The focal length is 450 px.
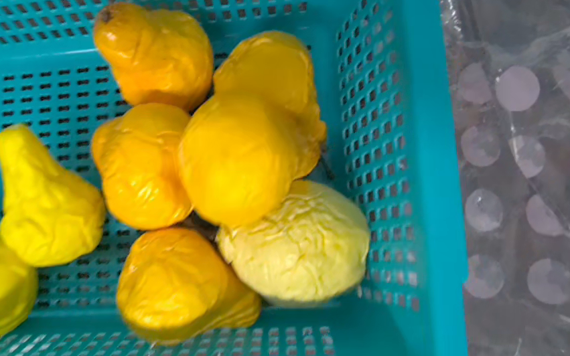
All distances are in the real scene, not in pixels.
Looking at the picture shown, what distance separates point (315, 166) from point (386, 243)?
0.081 m

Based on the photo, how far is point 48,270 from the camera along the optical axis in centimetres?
31.0

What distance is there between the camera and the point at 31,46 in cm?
32.4

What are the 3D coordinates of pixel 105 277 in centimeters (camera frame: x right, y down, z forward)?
(-13.0, 6.6, 31.0)

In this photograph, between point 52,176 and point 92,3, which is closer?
point 52,176

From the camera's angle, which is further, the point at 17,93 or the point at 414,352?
the point at 17,93

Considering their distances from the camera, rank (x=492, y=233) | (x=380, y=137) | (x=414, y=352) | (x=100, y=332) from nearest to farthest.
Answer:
(x=414, y=352) < (x=380, y=137) < (x=100, y=332) < (x=492, y=233)

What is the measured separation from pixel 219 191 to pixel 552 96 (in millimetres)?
240

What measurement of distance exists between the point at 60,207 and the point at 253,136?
0.432 ft

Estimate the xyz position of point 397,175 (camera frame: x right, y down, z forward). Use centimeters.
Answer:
(5.6, -0.1, 24.0)

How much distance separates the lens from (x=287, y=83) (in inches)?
10.62

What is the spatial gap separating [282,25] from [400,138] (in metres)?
0.136

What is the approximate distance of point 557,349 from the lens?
0.307m

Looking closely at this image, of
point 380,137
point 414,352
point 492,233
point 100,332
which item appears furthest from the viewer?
point 492,233

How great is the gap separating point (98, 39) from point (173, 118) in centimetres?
6.1

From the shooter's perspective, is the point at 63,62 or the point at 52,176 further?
the point at 63,62

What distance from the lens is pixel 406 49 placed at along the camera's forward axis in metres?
0.230

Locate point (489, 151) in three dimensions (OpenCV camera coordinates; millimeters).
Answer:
(134, -16, 322)

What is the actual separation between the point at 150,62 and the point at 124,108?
7.4 cm

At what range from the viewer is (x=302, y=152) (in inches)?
10.42

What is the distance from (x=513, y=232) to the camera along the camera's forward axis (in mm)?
314

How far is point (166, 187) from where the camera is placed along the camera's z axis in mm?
252

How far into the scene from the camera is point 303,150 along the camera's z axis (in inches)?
10.43
